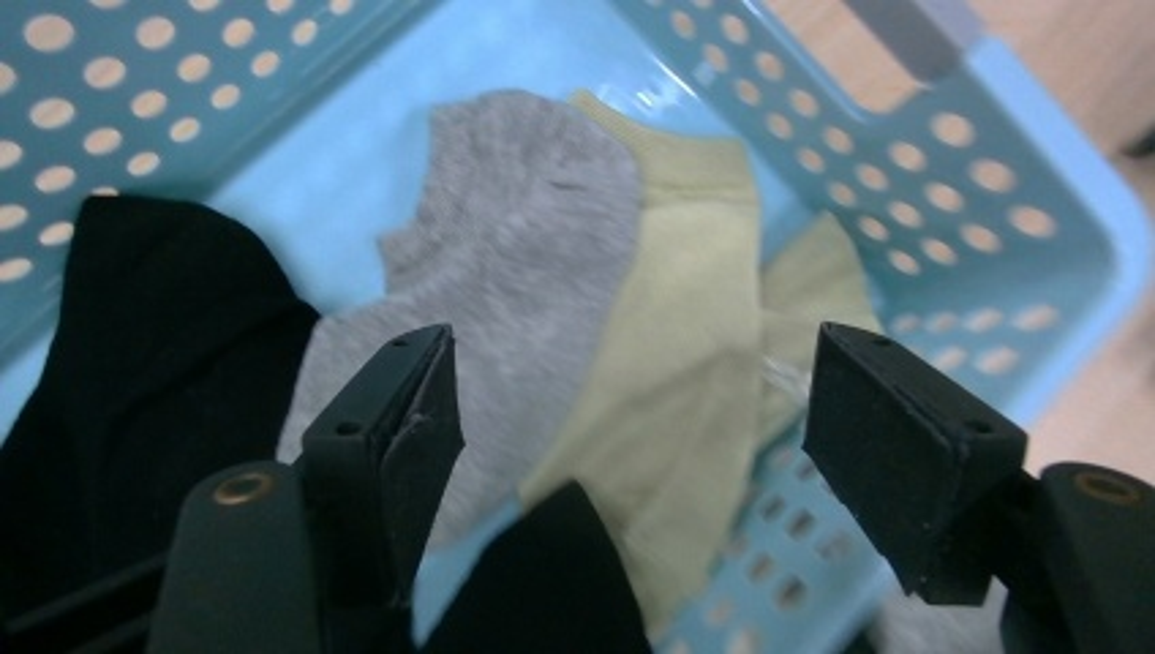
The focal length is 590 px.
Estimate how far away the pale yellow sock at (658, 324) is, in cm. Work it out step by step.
Physical size ≈ 13.8 cm
Opposite edges: (626, 564), (684, 137)
Size in pixels = sqrt((684 - 626)^2 + (564 - 137)^2) = 431 px
Depth = focal length * physical size / size in pixels = 590 * 13.8 / 431 = 18.9 cm
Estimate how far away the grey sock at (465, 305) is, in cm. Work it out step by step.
Physical size ≈ 7.4 cm
Opposite edges: (384, 261), (584, 371)
Size in pixels = sqrt((584 - 384)^2 + (371 - 261)^2) = 228 px
Depth = focal length * physical size / size in pixels = 590 * 7.4 / 228 = 19.1 cm
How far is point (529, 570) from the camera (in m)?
0.176
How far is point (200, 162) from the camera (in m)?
0.182
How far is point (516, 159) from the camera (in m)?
0.178
